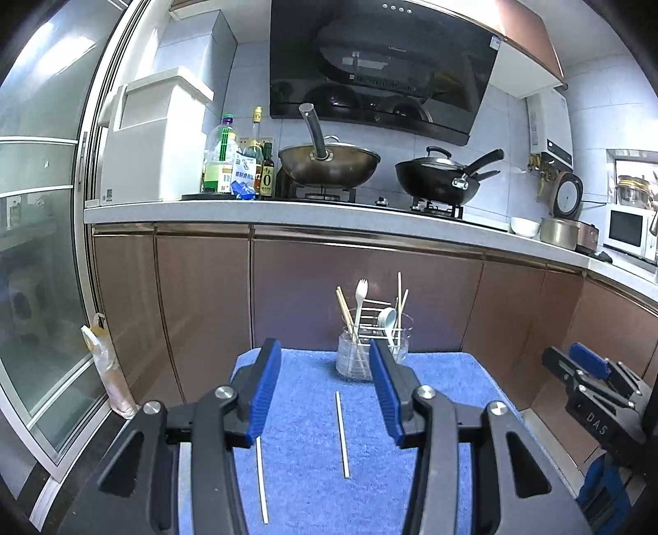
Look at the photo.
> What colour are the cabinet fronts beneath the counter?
Glossy brown
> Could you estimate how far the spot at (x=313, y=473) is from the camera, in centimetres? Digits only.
27.6
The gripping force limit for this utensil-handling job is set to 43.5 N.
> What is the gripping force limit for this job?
43.5 N
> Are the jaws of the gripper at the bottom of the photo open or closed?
Open
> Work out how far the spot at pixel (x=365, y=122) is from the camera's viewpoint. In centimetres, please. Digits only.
89.5
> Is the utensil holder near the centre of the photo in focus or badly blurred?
The utensil holder appears in reasonably clear focus.
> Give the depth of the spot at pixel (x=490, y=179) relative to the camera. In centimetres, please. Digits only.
100.5
